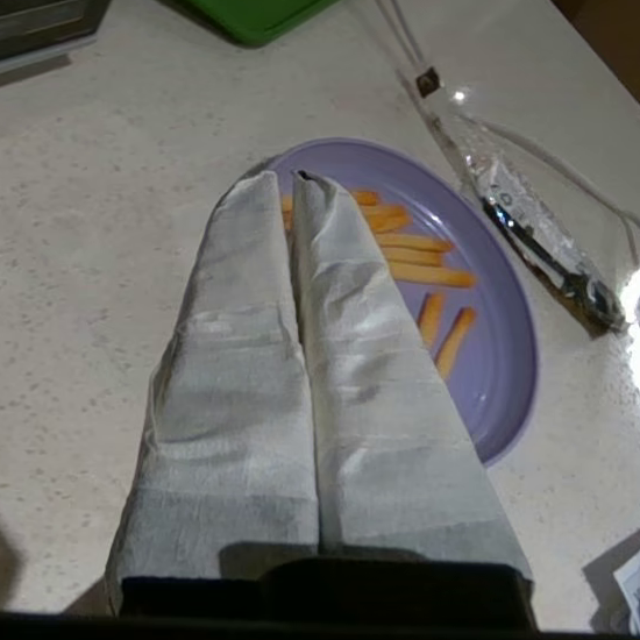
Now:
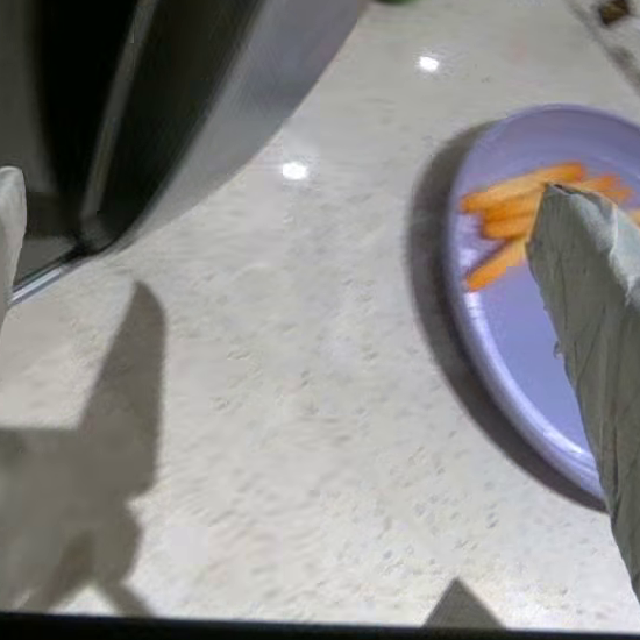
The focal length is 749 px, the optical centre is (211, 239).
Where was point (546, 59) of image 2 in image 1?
[366, 112]
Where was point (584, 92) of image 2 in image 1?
[394, 142]
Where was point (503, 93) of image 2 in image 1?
[323, 130]
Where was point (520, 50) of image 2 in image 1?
[345, 100]
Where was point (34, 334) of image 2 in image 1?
out of view
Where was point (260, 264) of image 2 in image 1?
[83, 221]
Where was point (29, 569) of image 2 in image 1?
out of view
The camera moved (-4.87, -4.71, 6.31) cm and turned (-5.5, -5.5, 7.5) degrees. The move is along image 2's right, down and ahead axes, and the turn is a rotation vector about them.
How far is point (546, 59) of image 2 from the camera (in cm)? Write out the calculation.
In image 1: (366, 112)
Lens distortion: small
Corrected for the turn = (366, 112) rotated by (5.5, 5.5, -7.5) degrees = (423, 8)
Parallax in x = 423 - 546 = -123 px
Pixels from centre = 423 - 211 = 212 px
Depth = (focal length × move right - pixels from centre × move ahead) / parallax = (749 × (-4.87) - 212 × 6.31) / (-123) = (-3647.63 - 1337.72) / (-123) = -4985.35 / (-123) = 40.5 cm
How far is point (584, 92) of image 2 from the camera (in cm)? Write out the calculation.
In image 1: (394, 142)
Lens distortion: small
Corrected for the turn = (394, 142) rotated by (5.5, 5.5, -7.5) degrees = (456, 35)
Parallax in x = 456 - 584 = -128 px
Pixels from centre = 456 - 211 = 245 px
Depth = (focal length × move right - pixels from centre × move ahead) / parallax = (749 × (-4.87) - 245 × 6.31) / (-128) = (-3647.63 - 1545.95) / (-128) = -5193.58 / (-128) = 40.6 cm
